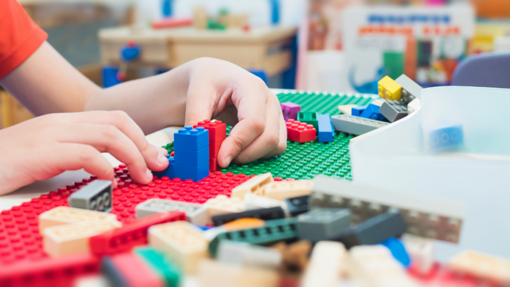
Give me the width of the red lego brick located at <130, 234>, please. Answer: 0.009 metres
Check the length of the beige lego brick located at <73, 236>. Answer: 0.033 metres
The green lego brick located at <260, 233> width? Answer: 0.006 metres
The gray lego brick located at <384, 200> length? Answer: 0.063 metres
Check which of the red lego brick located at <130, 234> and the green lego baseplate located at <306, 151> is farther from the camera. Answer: the green lego baseplate
